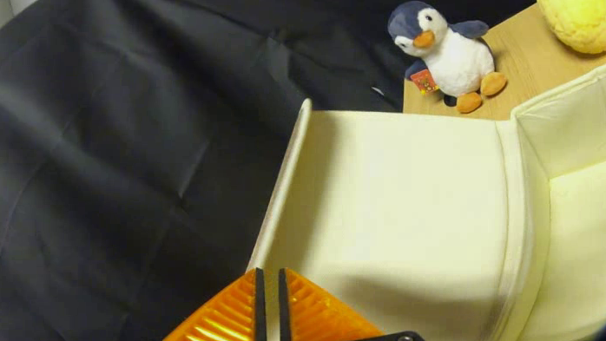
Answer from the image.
the point at (253, 0) camera distance = 66.5 centimeters.
nearer of the point at (245, 193) and the point at (477, 63) = The point at (477, 63).
straight-line distance the point at (477, 63) to the point at (119, 265) = 82.9 centimeters.
the point at (47, 153) camera distance = 49.3 centimeters.
the point at (128, 133) distance to camera = 61.2 centimeters.
